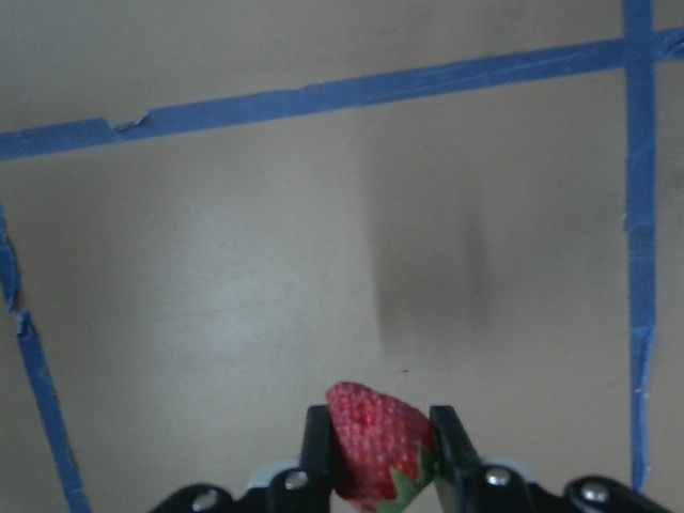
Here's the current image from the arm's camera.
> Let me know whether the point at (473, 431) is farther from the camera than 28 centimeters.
no
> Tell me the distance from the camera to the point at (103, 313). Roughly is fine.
20 centimeters
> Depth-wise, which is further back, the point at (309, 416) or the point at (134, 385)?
the point at (134, 385)
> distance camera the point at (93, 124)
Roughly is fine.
18 centimeters
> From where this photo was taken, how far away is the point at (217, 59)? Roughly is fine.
18 centimeters
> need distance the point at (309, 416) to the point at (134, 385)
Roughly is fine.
9 centimeters
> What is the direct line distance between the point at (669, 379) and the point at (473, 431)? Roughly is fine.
8 centimeters
